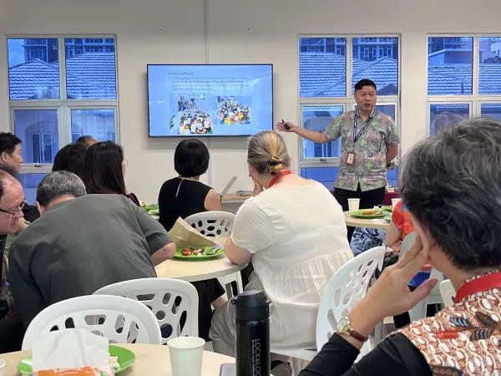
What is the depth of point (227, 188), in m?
6.080
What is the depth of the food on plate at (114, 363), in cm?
133.1
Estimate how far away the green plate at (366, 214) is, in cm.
387.7
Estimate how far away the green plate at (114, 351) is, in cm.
135.9
